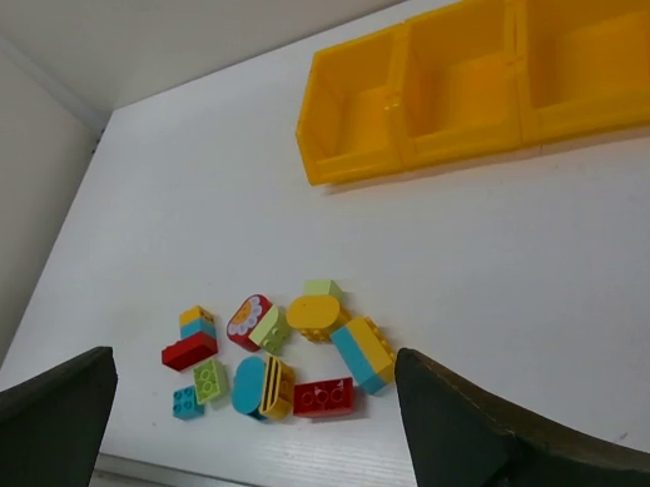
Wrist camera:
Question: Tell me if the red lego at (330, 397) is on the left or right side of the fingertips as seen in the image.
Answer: right

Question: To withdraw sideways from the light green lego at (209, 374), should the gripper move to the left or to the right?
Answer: right

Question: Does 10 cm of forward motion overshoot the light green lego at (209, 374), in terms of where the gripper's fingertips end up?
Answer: No.

